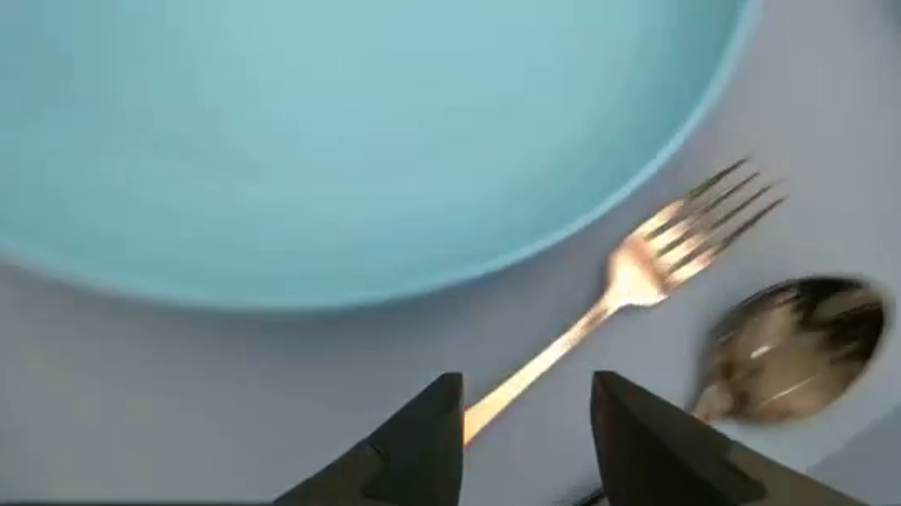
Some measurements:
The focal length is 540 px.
**How wide is the spoon from the gripper's point of view, in inches?**
2.0 inches

**What depth would a depth sensor at the camera report for the spoon, in inches?**
6.1 inches

**camera to the fork distance pls
Answer in inches.**
6.3 inches

